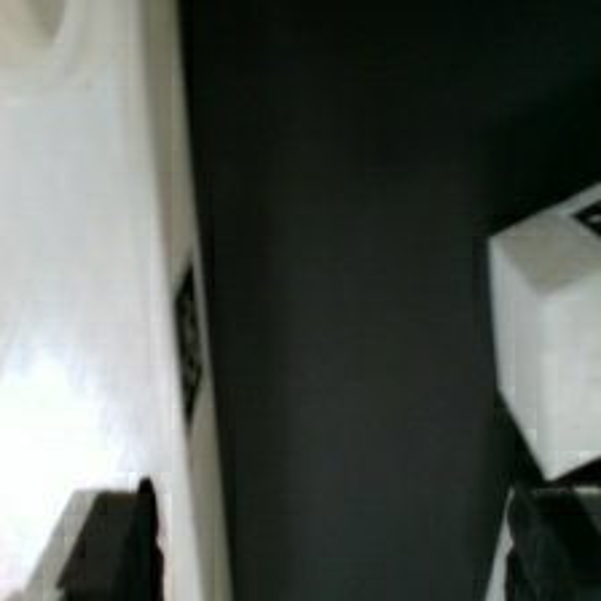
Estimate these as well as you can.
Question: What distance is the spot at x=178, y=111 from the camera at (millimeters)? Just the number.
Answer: 117

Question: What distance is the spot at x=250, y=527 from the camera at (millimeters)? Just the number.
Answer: 146

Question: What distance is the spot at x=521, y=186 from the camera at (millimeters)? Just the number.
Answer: 127

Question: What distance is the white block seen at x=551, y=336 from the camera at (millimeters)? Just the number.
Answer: 105

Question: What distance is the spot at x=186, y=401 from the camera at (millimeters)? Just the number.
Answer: 120

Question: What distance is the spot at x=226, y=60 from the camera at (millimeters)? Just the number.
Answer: 117

